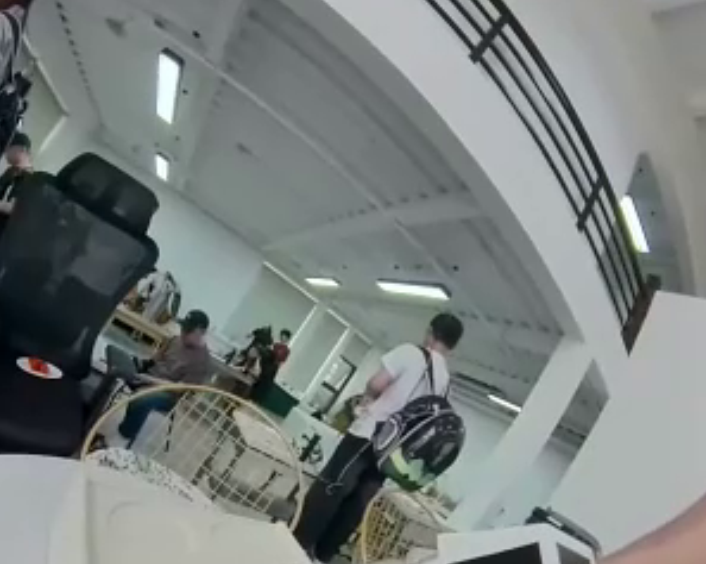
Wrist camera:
Prompt: Report the depth value at the surface at (43, 108).
Response: 333 cm

Prompt: Report the depth value at the surface at (331, 548).
Response: 150 cm

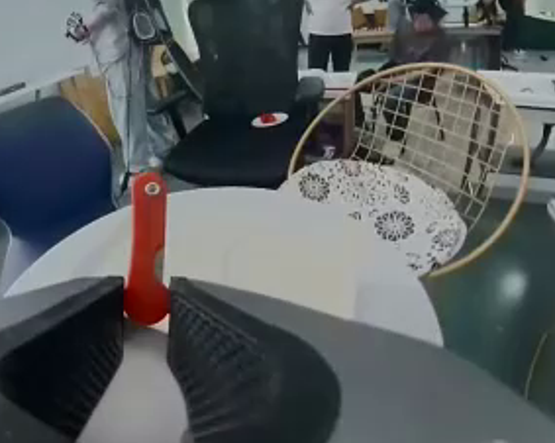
Prompt: Report the depth value at the surface at (30, 63).
Response: 174 cm

Prompt: Report the depth value at the surface at (312, 165).
Response: 81 cm

